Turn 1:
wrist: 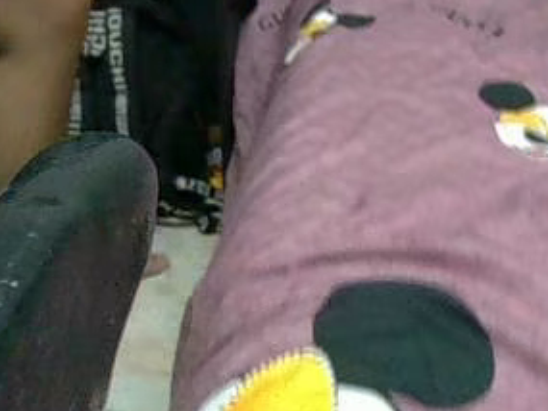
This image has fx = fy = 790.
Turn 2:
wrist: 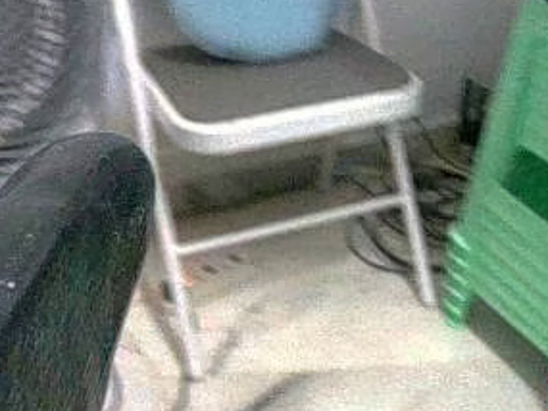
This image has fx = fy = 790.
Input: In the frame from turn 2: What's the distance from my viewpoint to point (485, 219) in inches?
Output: 42.0 inches
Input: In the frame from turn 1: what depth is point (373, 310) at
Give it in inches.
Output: 17.9 inches
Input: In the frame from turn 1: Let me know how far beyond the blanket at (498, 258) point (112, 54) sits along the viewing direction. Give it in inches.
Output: 23.8 inches
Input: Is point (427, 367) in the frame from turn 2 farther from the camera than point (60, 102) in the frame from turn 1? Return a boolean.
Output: true
